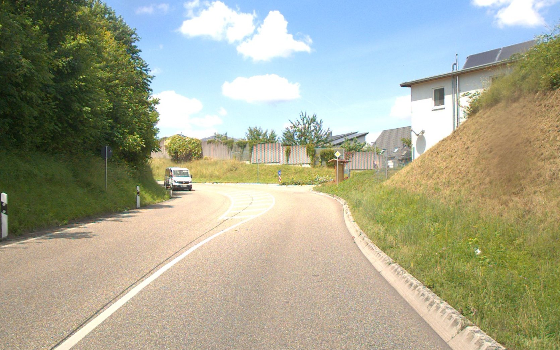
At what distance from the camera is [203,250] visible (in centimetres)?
1117

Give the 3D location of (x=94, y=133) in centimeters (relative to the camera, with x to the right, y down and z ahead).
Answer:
(-981, -208, 2860)

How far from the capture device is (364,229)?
48.0 feet

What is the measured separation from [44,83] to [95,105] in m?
2.71

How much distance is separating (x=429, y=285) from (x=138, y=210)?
61.5 ft

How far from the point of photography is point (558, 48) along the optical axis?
15.8m

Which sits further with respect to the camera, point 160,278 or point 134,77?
point 134,77

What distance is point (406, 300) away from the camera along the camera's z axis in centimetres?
691

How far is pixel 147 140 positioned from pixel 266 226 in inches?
967

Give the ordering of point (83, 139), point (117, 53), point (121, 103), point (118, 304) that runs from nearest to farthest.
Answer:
point (118, 304) < point (83, 139) < point (121, 103) < point (117, 53)

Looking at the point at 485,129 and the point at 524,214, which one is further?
the point at 485,129

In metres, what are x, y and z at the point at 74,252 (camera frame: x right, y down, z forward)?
(-4.05, 1.45, 10.60)

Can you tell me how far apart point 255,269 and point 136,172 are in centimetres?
2954

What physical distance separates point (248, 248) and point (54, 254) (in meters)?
3.87

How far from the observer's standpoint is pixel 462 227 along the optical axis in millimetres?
10410

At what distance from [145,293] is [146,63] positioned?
4015 centimetres

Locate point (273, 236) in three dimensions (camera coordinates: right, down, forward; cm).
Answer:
(-15, 153, 1403)

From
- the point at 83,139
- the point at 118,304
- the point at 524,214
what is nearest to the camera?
the point at 118,304

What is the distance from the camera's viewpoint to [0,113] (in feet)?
64.4

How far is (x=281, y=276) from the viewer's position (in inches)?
329

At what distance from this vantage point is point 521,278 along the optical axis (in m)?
6.45

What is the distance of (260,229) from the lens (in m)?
16.0
